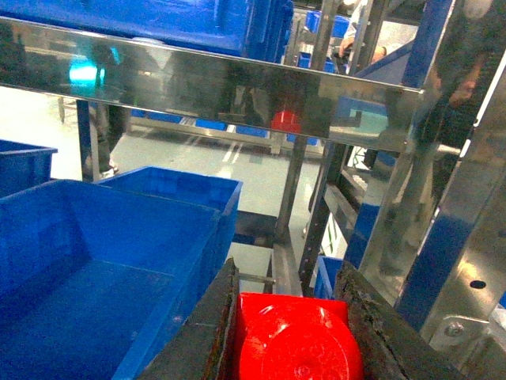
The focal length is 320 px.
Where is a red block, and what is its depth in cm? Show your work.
Location: (294, 337)
Edge pixels: (236, 336), (353, 336)
Apparent size = 353 − 236 = 117 px
Real size ≈ 2.8 cm
Depth = focal length × real size / apparent size = 320 × 2.8 / 117 = 7.7 cm
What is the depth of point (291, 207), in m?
1.04
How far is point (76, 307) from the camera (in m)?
0.53
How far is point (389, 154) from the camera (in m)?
0.21
